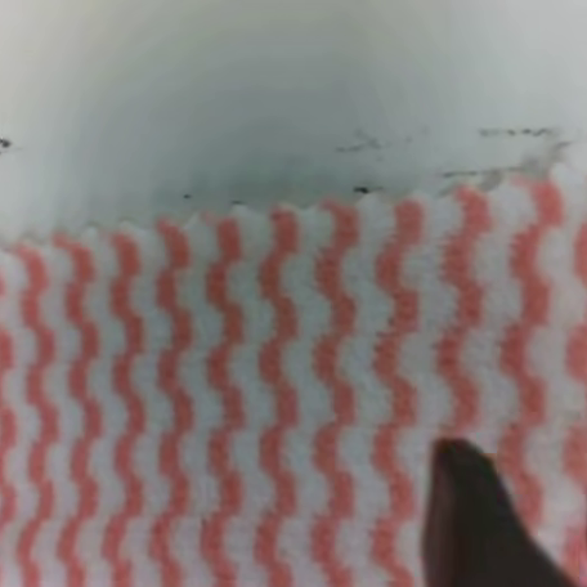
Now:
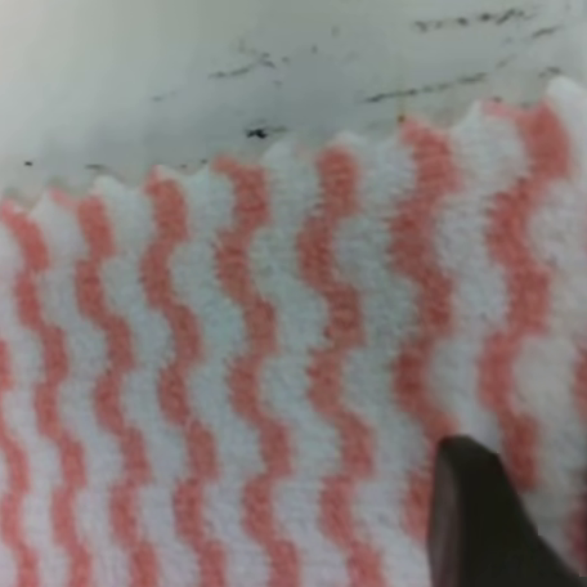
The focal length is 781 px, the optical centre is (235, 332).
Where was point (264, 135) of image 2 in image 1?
[366, 191]
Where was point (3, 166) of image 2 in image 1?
[166, 194]
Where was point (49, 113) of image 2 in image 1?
[209, 161]
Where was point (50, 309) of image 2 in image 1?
[184, 298]
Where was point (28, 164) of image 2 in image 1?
[186, 196]
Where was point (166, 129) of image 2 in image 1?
[295, 179]
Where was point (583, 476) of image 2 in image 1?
[567, 446]
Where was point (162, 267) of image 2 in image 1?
[278, 272]
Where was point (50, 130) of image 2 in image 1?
[208, 172]
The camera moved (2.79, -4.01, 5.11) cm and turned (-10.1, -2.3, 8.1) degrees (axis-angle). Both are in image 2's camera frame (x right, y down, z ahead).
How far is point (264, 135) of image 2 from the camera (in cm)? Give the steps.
Match in image 1: (366, 191)
Lens distortion: small
Without the rotation = (366, 191) rotated by (10.1, 2.3, -8.1) degrees = (373, 21)
Parallax in y = 21 - 135 = -114 px
Pixels from centre = 21 - 332 = -311 px
Depth = (focal length * move down - pixels from centre * move ahead) / parallax = (781 * (-4.01) - (-311) * 5.11) / (-114) = (-3131.81 - (-1589.21)) / (-114) = -1542.6 / (-114) = 13.5 cm
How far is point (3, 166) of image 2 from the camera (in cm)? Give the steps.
Match in image 1: (166, 194)
Lens distortion: small
Without the rotation = (166, 194) rotated by (10.1, 2.3, -8.1) degrees = (165, 57)
Parallax in x = 165 - 3 = 162 px
Pixels from centre = 165 - 235 = -70 px
Depth = (focal length * move right - pixels from centre * move ahead) / parallax = (781 * 2.79 - (-70) * 5.11) / 162 = (2178.99 - (-357.7)) / 162 = 2536.69 / 162 = 15.7 cm
